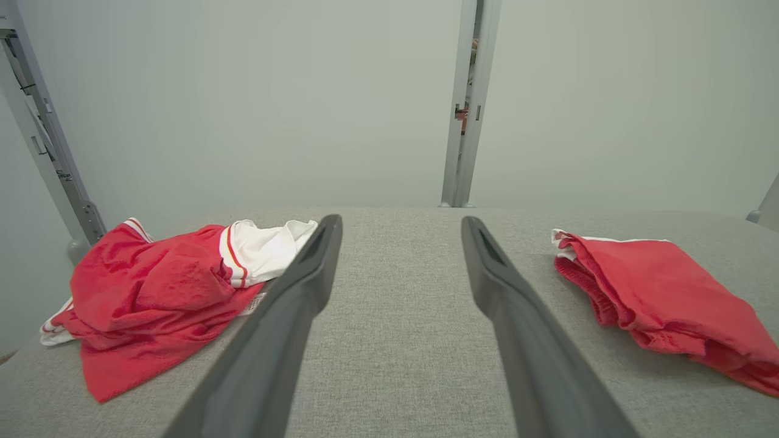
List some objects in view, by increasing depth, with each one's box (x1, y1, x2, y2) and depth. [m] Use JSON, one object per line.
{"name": "red folded cloth", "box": [42, 219, 264, 402], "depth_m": 0.222}
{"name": "red folded cloth", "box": [552, 229, 779, 397], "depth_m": 0.243}

